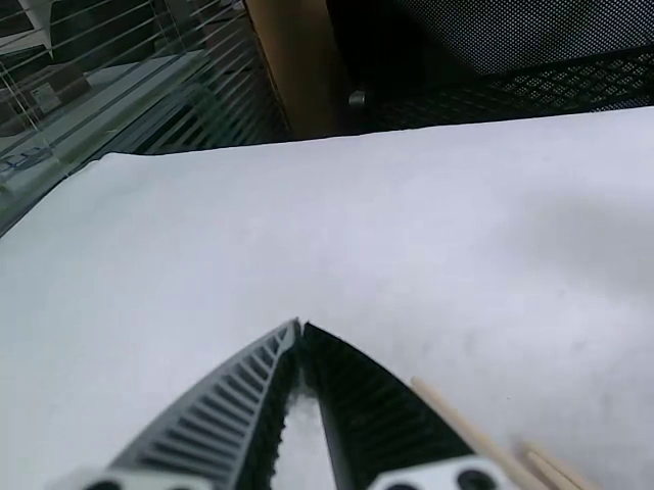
What's the distance to point [538, 77] from the camera position, in m? Format: JSON

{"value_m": 0.667}

depth from camera for point [458, 147]
Give it in m. Format: JSON

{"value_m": 0.424}

At what distance from the camera does point [304, 448] appear, in m? Format: JSON

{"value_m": 0.227}

Say the depth of point [511, 247]. Give it in m. Format: JSON

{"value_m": 0.305}

Estimate the distance from the camera to point [560, 235]. Give it in m. Format: JSON

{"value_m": 0.304}

Does point [334, 262] lie beyond 0.2 m of the camera? Format: JSON

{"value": true}

